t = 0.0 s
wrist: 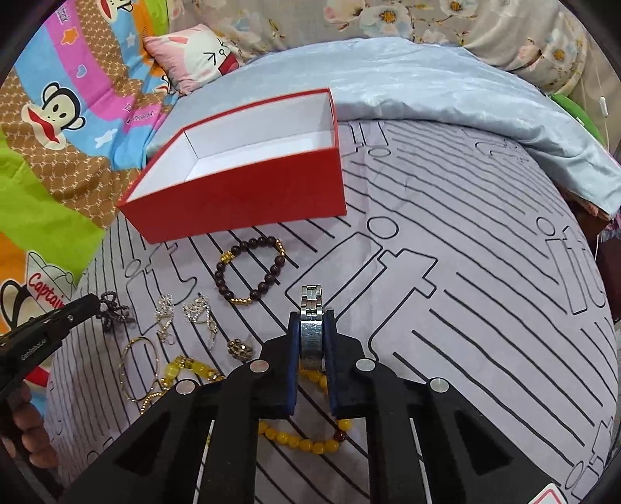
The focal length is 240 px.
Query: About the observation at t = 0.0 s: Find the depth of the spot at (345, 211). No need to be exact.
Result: 199 mm.
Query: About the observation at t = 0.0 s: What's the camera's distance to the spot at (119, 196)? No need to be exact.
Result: 368 mm.
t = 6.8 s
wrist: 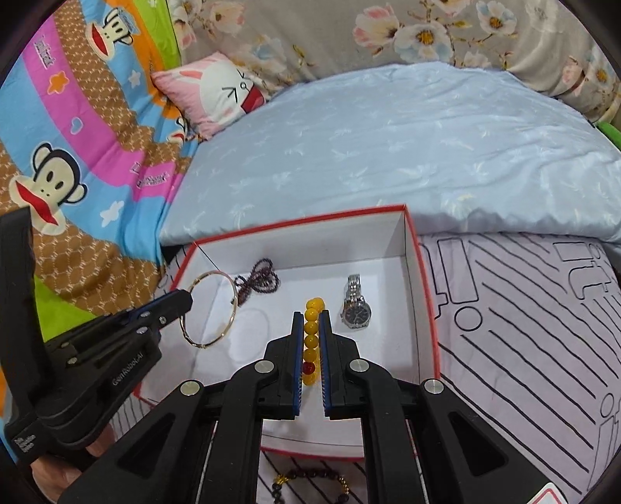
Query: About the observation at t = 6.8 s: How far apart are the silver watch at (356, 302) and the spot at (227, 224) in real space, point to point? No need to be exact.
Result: 202 mm.
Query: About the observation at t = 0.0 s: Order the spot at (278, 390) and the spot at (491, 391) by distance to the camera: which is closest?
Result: The spot at (278, 390).
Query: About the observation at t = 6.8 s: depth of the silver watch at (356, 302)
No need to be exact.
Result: 189 mm.
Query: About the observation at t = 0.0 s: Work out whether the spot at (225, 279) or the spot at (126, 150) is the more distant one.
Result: The spot at (126, 150).
